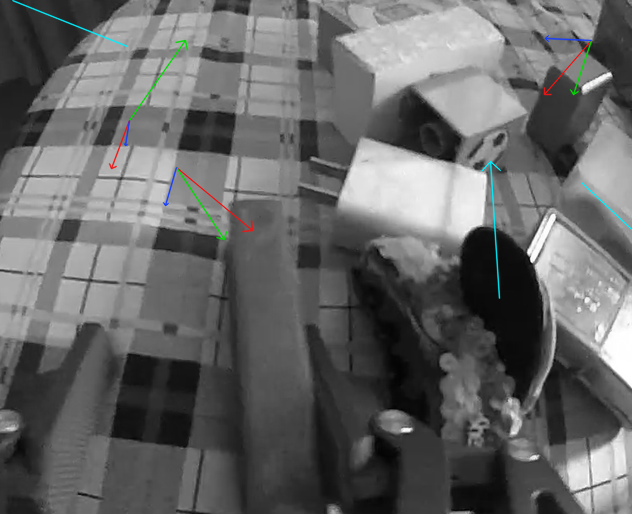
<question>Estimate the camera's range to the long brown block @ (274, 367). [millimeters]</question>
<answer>102</answer>
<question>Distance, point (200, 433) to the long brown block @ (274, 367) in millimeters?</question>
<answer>28</answer>
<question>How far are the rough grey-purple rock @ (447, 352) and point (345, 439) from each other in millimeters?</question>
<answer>38</answer>
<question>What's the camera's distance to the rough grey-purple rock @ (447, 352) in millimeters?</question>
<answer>106</answer>
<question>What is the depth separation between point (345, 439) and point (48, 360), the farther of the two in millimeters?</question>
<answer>28</answer>
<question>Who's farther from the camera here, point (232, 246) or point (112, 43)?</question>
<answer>point (112, 43)</answer>
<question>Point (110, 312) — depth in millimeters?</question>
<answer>122</answer>
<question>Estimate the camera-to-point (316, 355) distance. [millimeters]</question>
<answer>107</answer>
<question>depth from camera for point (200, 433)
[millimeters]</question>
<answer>107</answer>
